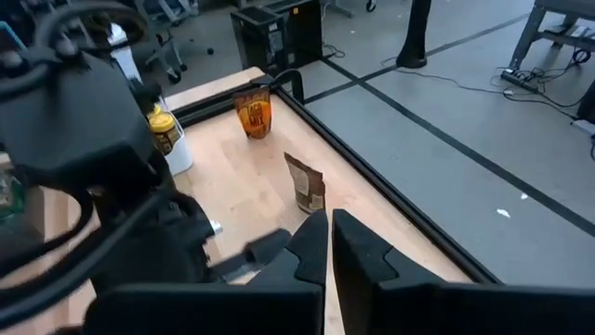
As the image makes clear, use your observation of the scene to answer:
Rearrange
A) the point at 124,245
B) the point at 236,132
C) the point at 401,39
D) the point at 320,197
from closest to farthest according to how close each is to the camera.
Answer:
the point at 124,245
the point at 320,197
the point at 236,132
the point at 401,39

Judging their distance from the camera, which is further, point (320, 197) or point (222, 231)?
point (222, 231)

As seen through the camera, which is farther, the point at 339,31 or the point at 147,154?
the point at 339,31

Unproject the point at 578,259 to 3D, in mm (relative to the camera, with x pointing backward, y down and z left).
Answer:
(-1273, 385, -1190)

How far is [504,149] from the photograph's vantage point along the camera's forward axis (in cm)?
176.4

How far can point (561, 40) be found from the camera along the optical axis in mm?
2127

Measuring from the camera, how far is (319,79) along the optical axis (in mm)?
2557

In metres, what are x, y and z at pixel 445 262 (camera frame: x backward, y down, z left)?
(-0.453, 0.142, -0.222)

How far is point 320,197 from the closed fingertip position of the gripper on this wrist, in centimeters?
39.0

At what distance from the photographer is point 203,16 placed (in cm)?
394.5

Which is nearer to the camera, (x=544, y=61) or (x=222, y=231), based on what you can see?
(x=222, y=231)

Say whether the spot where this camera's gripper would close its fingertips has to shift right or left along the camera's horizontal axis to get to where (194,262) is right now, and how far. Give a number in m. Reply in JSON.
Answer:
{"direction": "left", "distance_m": 0.066}

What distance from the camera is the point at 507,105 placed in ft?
6.75

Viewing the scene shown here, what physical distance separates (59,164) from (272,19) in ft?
7.71

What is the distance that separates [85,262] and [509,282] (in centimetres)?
152.2

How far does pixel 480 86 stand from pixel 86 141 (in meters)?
2.65

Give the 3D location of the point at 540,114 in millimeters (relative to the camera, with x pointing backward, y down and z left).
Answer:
(-1961, -351, -1587)

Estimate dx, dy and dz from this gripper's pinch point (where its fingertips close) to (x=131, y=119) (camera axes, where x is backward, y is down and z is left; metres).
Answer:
(-0.043, -0.043, 0.095)

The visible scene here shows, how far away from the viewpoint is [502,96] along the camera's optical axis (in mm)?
2139

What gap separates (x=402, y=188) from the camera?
1.63m

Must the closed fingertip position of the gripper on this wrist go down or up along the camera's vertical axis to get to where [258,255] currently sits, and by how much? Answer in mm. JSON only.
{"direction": "down", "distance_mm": 43}

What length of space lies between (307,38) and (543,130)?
1879mm

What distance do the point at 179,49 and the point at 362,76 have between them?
6.415 feet

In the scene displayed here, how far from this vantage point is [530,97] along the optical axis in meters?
2.10

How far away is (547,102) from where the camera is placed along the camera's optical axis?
6.684 ft

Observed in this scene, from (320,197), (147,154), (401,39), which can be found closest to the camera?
(147,154)

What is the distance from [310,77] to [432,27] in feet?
5.01
